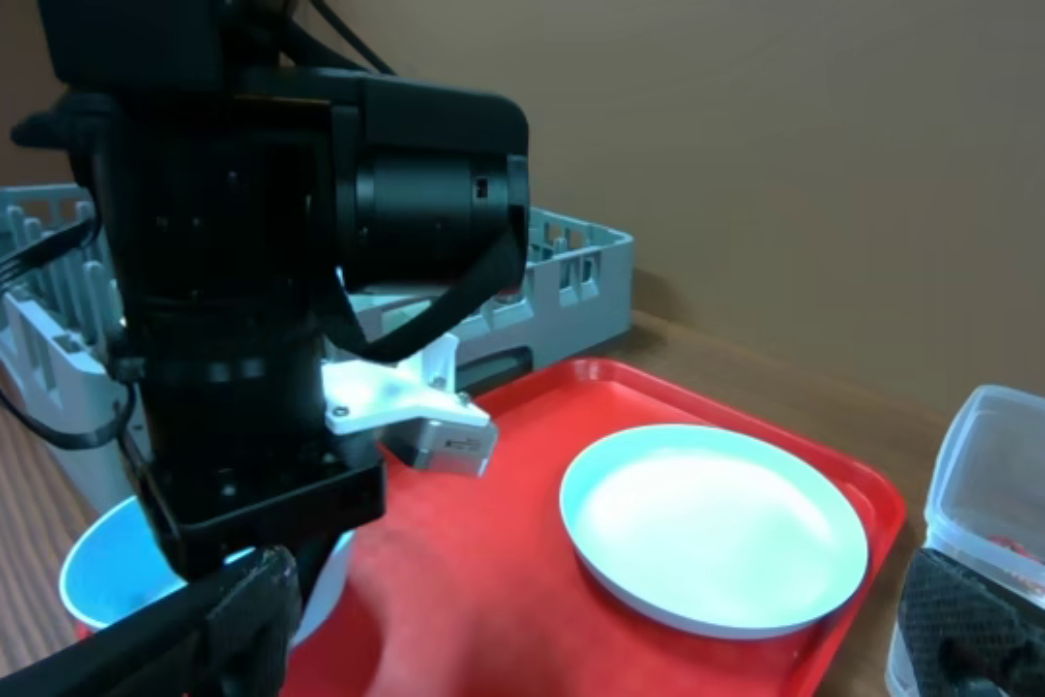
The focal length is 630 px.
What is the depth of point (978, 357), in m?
0.545
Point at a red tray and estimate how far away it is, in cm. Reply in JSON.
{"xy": [475, 616], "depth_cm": 31.8}
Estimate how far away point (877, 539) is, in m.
0.389
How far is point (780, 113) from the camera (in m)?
0.590
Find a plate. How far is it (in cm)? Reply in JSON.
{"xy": [715, 531], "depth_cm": 38.9}
